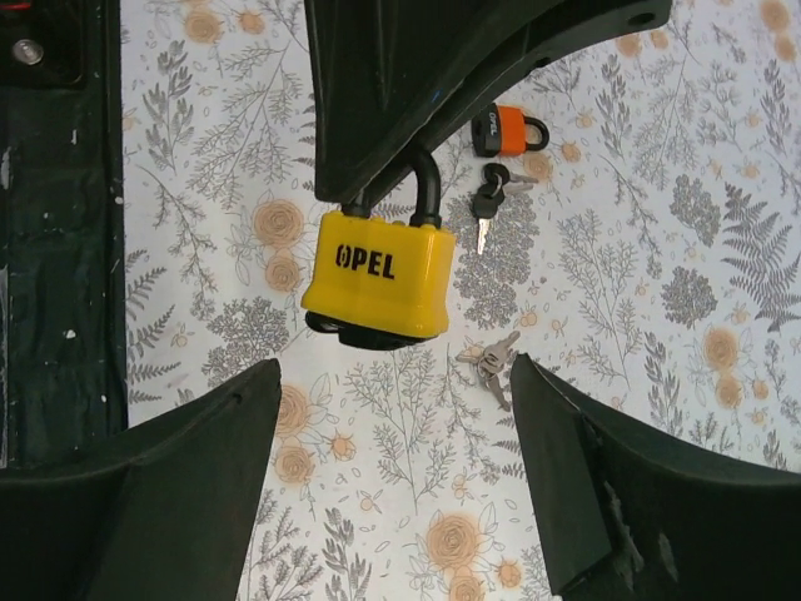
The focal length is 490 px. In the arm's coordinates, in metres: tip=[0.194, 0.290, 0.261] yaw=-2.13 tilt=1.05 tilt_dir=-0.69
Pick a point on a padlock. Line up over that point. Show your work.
Padlock: pixel (498, 125)
Spot straight below the gripper: (331, 379)
Error right in the picture ~ 0.134 m
Error up in the picture ~ 0.215 m
Picture right, in the arm's axes = (cos(yaw), sin(yaw)) = (cos(-2.13), sin(-2.13)) = (-0.531, -0.848)
Picture up, in the arm's axes = (-sin(yaw), cos(yaw)) = (0.848, -0.531)
Move = error right * picture right + error up * picture up = 0.134 * (-0.531, -0.848) + 0.215 * (0.848, -0.531) = (0.111, -0.228) m
Target = tip + move = (0.194, 0.290) + (0.111, -0.228) = (0.305, 0.062) m
Distance to move = sqrt(0.111**2 + (-0.228)**2) = 0.254 m
Lined up before moving (within 0.02 m)? 0.254 >= 0.02, so no
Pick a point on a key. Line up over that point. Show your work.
Key: pixel (488, 199)
Spot straight below the gripper: (331, 379)
Error right in the picture ~ 0.130 m
Error up in the picture ~ 0.154 m
Picture right, in the arm's axes = (cos(yaw), sin(yaw)) = (cos(-2.13), sin(-2.13)) = (-0.531, -0.848)
Picture up, in the arm's axes = (-sin(yaw), cos(yaw)) = (0.848, -0.531)
Move = error right * picture right + error up * picture up = 0.130 * (-0.531, -0.848) + 0.154 * (0.848, -0.531) = (0.062, -0.192) m
Target = tip + move = (0.194, 0.290) + (0.062, -0.192) = (0.256, 0.098) m
Distance to move = sqrt(0.062**2 + (-0.192)**2) = 0.202 m
Lined up before moving (within 0.02 m)? 0.202 >= 0.02, so no
